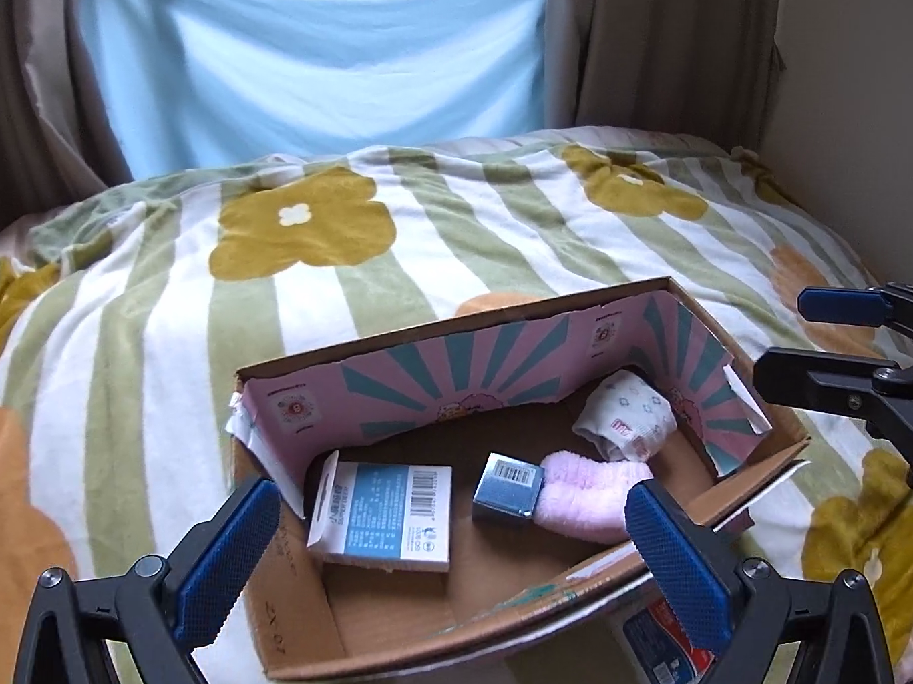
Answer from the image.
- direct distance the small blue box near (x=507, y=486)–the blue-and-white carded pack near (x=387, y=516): 76 mm
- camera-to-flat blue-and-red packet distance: 186 mm
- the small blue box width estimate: 39 mm
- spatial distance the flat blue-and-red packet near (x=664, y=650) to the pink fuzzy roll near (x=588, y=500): 119 mm
